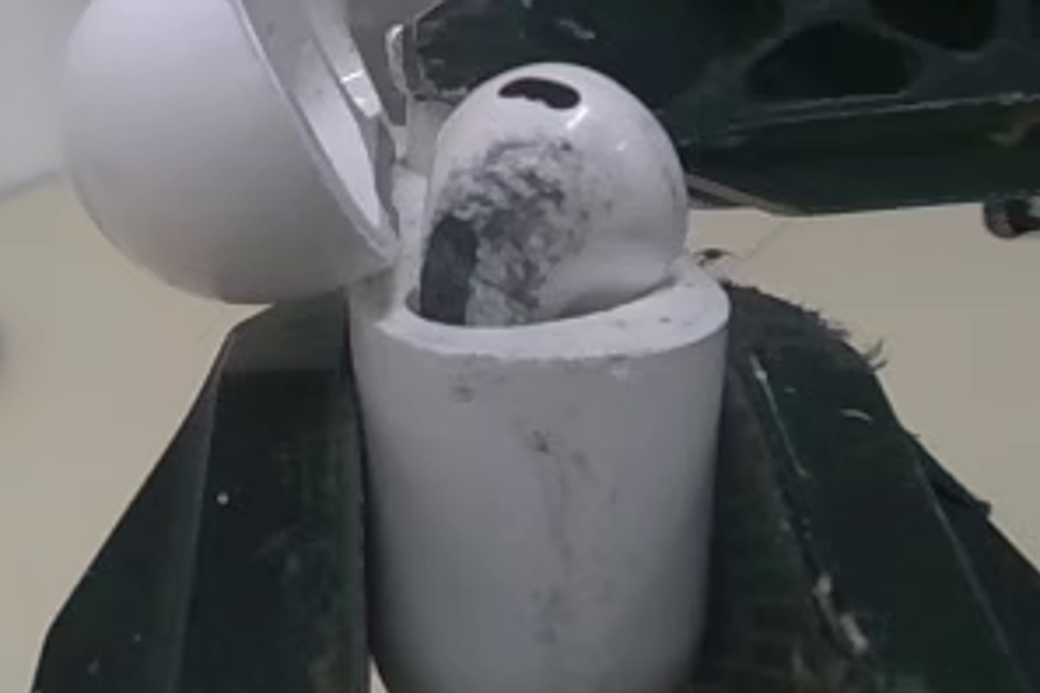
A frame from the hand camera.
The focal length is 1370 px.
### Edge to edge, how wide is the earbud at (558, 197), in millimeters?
14 millimeters

